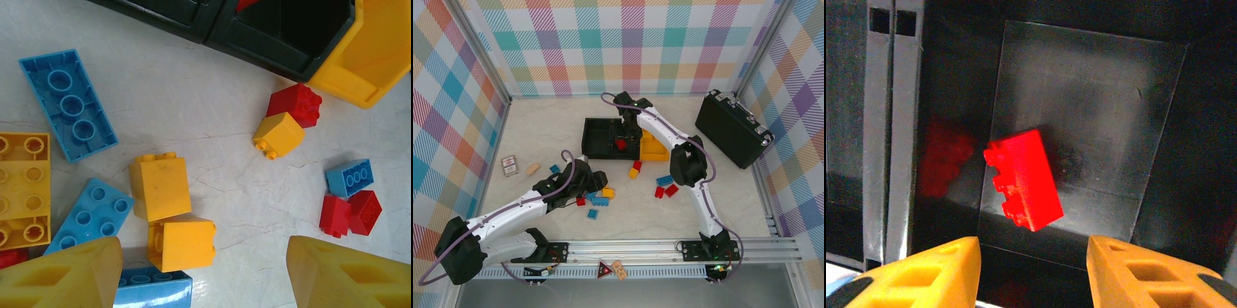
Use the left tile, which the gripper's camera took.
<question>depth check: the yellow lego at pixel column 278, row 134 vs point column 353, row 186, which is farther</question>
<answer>point column 353, row 186</answer>
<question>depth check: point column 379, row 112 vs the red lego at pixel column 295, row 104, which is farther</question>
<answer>point column 379, row 112</answer>
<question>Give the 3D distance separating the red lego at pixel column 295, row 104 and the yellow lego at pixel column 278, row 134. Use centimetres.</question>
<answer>3.2cm</answer>
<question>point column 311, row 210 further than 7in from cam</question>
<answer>yes</answer>
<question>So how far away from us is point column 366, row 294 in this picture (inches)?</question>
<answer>2.2in</answer>
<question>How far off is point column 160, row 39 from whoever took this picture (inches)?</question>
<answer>8.2in</answer>
